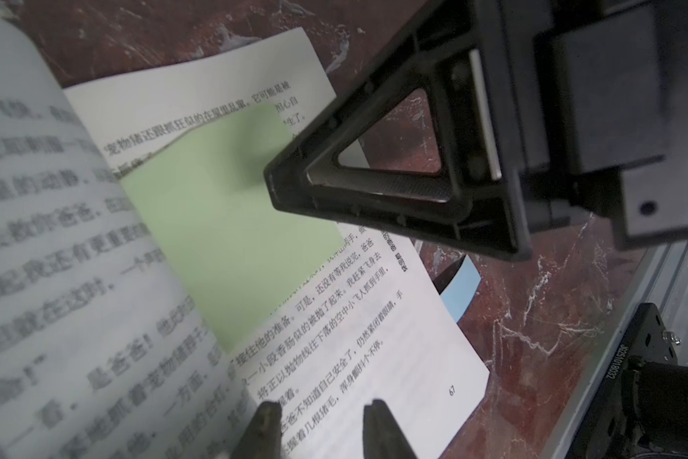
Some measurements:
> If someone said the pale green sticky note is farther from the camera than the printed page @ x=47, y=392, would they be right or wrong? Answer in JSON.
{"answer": "right"}
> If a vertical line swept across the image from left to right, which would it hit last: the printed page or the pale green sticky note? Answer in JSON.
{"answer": "the pale green sticky note"}
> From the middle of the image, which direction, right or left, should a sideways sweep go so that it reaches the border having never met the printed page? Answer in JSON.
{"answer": "right"}
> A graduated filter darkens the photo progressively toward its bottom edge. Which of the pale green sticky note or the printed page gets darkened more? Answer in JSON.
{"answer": "the printed page"}
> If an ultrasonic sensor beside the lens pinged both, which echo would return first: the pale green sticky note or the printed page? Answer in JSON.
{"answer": "the printed page"}
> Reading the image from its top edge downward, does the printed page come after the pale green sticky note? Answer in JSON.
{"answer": "yes"}
